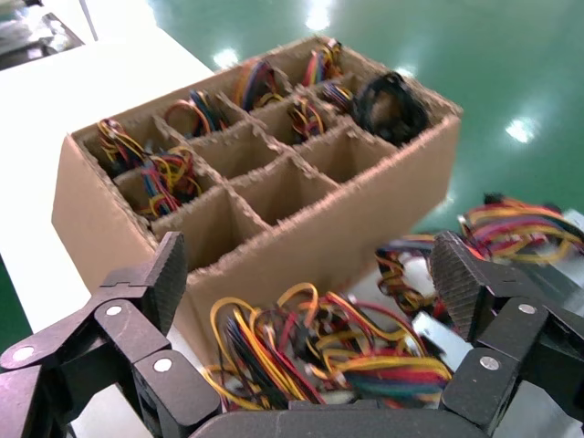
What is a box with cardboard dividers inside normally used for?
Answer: It is normally used for keeping items sorted and separated.
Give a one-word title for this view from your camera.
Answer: Sorting
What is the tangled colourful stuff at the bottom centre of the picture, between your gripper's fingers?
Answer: It is a pile of bundled wires in several colours.
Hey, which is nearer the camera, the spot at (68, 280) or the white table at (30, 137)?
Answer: Of the two, the spot at (68, 280) and the white table at (30, 137), the one nearest the camera is the spot at (68, 280).
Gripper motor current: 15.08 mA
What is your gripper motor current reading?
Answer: My gripper motor current reads 15.08 mA.
